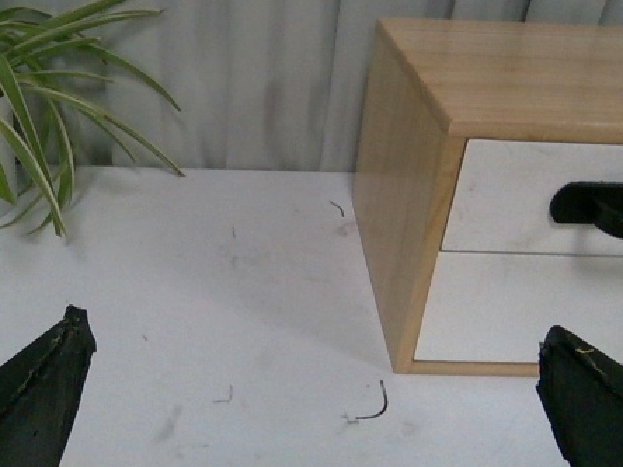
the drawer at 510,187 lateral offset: 0.144 m right
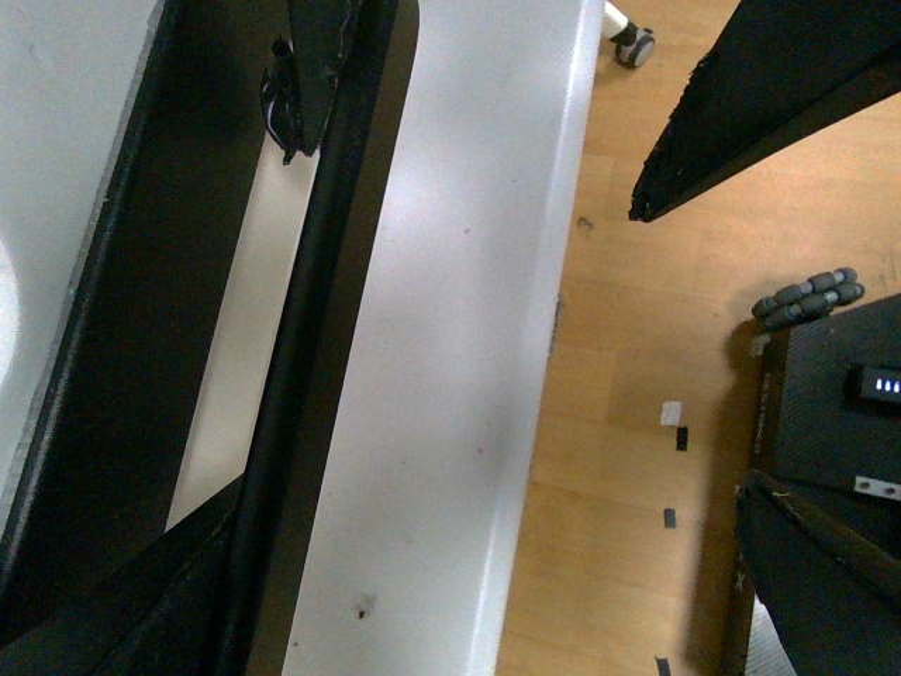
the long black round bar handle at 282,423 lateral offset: 0.032 m left
